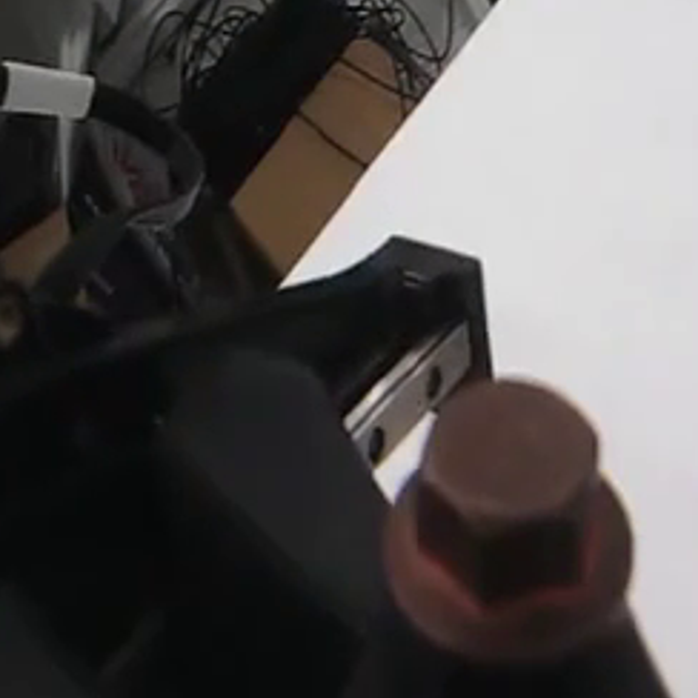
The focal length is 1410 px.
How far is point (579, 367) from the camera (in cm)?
51.5
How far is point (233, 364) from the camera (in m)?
0.14
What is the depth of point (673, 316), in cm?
50.7
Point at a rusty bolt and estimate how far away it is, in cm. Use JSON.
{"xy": [504, 530], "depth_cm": 8.6}
